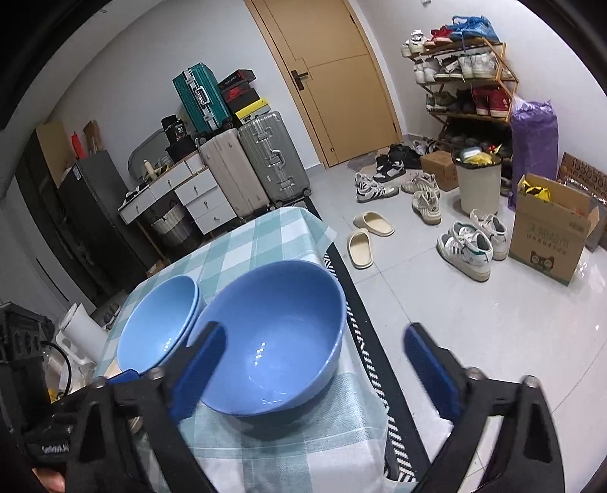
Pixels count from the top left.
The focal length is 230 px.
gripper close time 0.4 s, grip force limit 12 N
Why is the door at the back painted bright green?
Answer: The door isn't green, it's a tan brown.
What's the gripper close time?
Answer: 0.4 s
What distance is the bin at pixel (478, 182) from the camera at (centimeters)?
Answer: The bin at pixel (478, 182) sits about 98.4 centimeters away.
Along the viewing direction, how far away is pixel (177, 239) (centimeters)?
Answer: Around 227.5 centimeters.
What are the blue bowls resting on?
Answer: A table with a checked cloth
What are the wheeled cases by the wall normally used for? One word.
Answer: Travel
